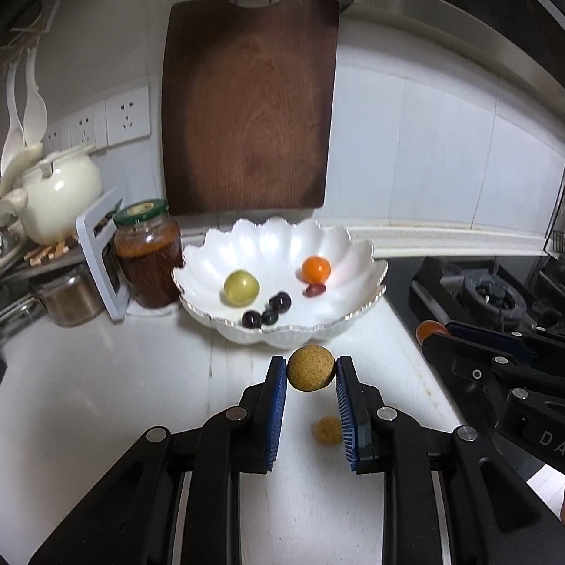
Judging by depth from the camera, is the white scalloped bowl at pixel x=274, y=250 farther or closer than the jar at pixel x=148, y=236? Farther
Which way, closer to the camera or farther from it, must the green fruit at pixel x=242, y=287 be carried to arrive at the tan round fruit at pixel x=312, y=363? Closer
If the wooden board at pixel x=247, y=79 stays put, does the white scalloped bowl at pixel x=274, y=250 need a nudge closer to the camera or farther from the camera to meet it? Closer
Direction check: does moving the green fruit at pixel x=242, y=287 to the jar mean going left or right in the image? Left
